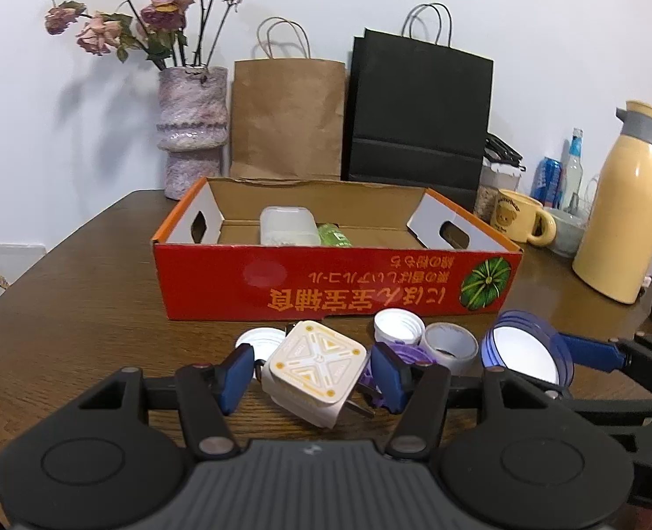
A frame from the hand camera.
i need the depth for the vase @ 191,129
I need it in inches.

18.9 in

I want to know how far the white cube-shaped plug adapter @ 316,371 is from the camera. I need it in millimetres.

140 mm

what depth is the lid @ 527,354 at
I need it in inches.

7.0 in

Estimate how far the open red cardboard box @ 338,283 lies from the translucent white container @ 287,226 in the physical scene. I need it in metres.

0.128 m

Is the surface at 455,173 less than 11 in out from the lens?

no

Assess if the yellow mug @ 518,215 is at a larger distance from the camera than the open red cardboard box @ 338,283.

yes

